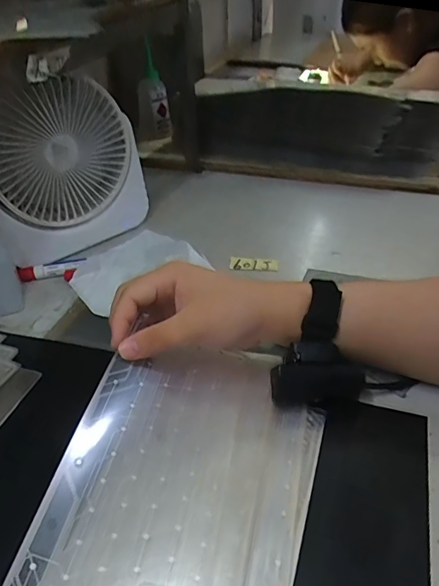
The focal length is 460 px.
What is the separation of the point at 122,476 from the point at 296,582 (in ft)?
0.407

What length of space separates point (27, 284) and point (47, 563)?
33.3 cm

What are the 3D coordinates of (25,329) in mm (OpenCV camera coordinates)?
(-199, 37, 473)

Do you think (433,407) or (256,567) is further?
(433,407)

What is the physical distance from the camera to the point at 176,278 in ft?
1.171

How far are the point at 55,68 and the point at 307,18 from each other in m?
1.219

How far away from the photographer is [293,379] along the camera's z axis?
1.158 ft

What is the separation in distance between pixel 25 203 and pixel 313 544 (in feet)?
1.457

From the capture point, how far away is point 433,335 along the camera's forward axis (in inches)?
13.79

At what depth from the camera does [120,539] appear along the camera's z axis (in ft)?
0.924

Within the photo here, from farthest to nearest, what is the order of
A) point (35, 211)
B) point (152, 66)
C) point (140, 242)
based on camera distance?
1. point (152, 66)
2. point (140, 242)
3. point (35, 211)

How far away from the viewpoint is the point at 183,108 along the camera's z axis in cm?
72.1

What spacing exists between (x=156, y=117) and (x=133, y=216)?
1.255 feet

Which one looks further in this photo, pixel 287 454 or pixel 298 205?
pixel 298 205

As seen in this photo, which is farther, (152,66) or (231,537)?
(152,66)

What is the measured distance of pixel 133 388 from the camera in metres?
0.345

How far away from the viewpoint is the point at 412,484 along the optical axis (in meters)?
0.318

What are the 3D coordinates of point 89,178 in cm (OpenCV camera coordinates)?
(-15.4, -13.5, 54.8)

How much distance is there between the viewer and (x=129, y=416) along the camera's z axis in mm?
332

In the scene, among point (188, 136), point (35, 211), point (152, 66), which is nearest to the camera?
point (35, 211)

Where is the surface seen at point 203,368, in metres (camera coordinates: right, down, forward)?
(-0.013, 0.063, 0.383)

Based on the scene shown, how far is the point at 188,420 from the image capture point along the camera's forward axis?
348 millimetres

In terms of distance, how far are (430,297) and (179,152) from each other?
57.8 cm
